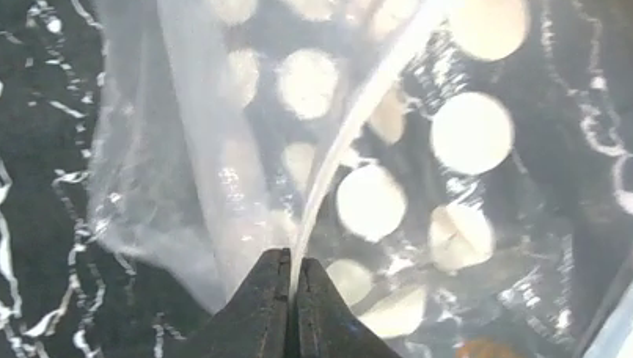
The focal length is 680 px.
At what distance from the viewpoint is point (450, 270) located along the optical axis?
37.1 centimetres

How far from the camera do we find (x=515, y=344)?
1.222 ft

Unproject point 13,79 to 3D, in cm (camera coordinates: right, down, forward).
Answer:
(-16.1, -5.3, 35.8)

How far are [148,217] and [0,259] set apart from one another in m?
0.084

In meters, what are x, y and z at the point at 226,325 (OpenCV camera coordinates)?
(-0.013, 0.022, 0.100)

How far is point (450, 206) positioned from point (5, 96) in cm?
24.5

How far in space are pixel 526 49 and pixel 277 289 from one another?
0.975 feet

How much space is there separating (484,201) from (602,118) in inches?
3.21

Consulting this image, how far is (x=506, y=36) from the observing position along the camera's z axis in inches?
14.69

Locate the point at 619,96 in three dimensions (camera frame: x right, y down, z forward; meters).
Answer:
(0.168, -0.046, 0.380)

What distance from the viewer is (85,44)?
358 millimetres

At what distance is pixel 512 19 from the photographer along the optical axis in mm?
374

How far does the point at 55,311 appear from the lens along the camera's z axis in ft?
1.204

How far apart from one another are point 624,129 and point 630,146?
10 mm

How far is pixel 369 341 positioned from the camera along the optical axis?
0.094m

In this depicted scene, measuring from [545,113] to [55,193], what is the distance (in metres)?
0.271

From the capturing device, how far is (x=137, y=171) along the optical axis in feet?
1.188

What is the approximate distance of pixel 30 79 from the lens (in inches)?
14.09
